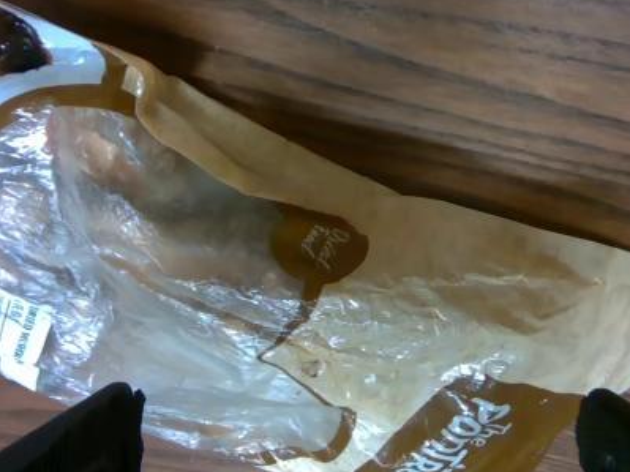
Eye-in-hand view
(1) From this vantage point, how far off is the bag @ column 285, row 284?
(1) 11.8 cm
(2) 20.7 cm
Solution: 1
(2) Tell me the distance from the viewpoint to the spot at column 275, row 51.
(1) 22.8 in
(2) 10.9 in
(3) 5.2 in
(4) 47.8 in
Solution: 3
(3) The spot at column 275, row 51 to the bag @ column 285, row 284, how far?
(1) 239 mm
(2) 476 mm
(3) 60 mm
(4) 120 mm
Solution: 3
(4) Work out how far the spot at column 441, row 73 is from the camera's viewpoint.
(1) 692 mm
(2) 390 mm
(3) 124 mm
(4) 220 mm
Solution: 3
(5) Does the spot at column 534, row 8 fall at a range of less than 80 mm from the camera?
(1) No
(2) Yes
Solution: 1
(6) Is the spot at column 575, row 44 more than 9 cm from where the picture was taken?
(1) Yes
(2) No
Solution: 1
